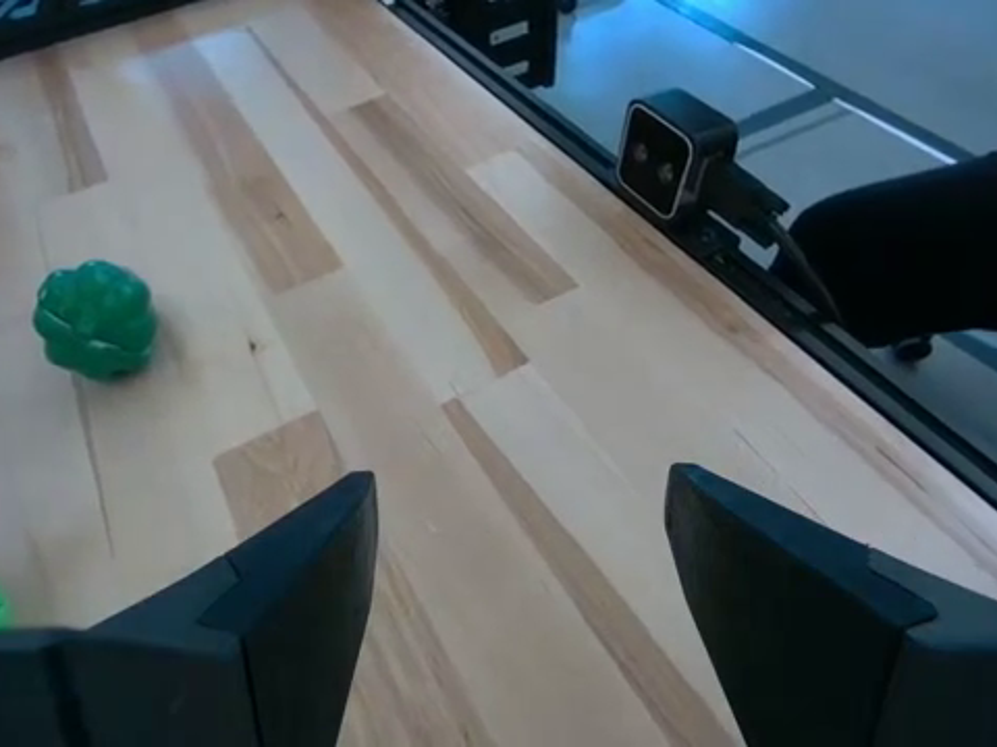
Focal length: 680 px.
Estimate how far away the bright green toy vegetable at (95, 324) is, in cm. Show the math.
Physical span ≈ 4.8 cm
Opposite edges: (79, 266), (111, 378)
Apparent span = √((111 - 79)² + (378 - 266)²) = 116 px
Depth = focal length × physical span / apparent span = 680 × 4.8 / 116 = 28.1 cm
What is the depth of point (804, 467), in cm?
25.0
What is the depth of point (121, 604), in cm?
23.6
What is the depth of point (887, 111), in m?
1.890
